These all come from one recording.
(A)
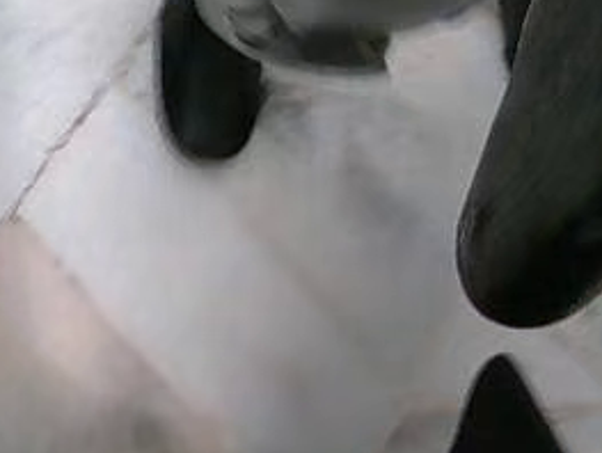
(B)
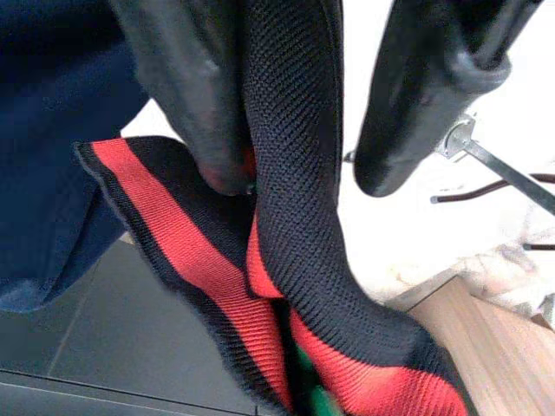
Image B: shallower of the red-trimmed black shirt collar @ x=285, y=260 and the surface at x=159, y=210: The red-trimmed black shirt collar @ x=285, y=260.
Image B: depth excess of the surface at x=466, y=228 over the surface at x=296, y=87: 90.9 centimetres.
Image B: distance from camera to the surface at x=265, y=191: 6.7 centimetres.
